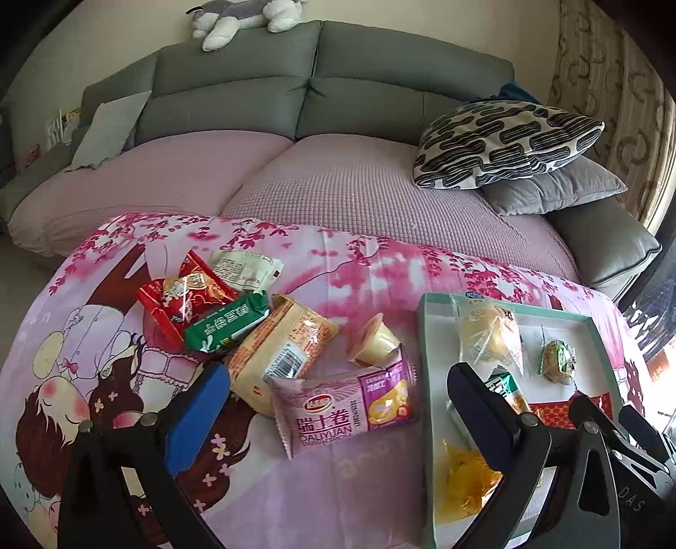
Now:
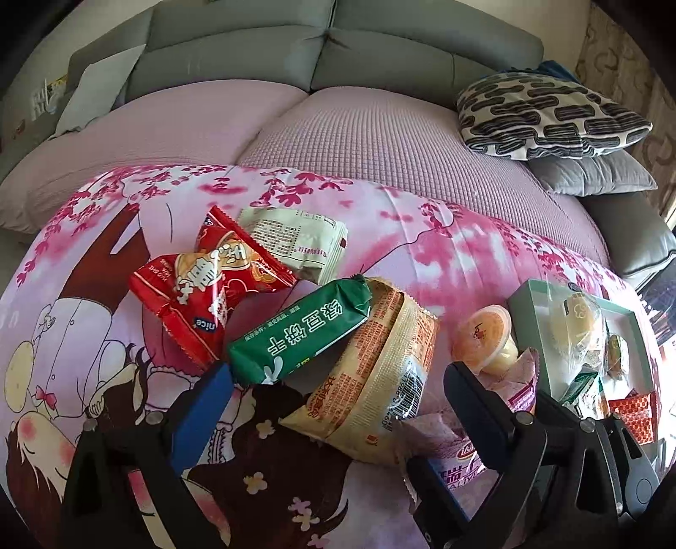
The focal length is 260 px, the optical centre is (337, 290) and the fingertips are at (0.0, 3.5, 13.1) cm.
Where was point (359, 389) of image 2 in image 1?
[250, 356]
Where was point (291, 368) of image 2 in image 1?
[217, 342]
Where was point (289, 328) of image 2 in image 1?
[217, 319]
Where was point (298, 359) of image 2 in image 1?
[221, 337]
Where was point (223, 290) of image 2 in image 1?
[190, 300]
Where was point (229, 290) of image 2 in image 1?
[195, 301]
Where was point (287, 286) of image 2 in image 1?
[231, 301]
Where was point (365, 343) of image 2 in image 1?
[260, 331]
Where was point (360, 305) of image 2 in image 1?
[259, 307]
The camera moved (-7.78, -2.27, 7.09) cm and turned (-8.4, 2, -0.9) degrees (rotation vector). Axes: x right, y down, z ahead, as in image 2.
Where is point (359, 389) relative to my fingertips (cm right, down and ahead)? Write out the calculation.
Same point in image 1: (250, 356)
Lens distortion: small
With the camera's turn undone = (250, 356) rotated by (8.4, -2, 0.9) degrees = (241, 316)
Parallax in x = 241 - 359 = -118 px
Pixels from centre = 241 - 337 = -96 px
Depth = (focal length * move right - pixels from centre * move ahead) / parallax = (260 * (-7.78) - (-96) * 7.09) / (-118) = (-2022.8 - (-680.64)) / (-118) = -1342.16 / (-118) = 11.4 cm
Right of the camera ~ 1.1 cm
Down from the camera ~ 4.6 cm
Offset = (right, down, depth) - fingertips = (1.1, 4.6, 11.4) - (0.0, 3.5, 13.1) = (1.1, 1.1, -1.7) cm
Is that point where the fingertips would close? yes
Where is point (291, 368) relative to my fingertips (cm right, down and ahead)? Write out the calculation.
Same point in image 1: (217, 342)
Lens distortion: too large to triangulate
Estimated depth ~ 11.2 cm
Right of the camera ~ -2.1 cm
Down from the camera ~ 3.5 cm
Offset = (right, down, depth) - fingertips = (-2.1, 3.5, 11.2) - (0.0, 3.5, 13.1) = (-2.1, 0.0, -1.9) cm
Is that point where the fingertips would close? maybe
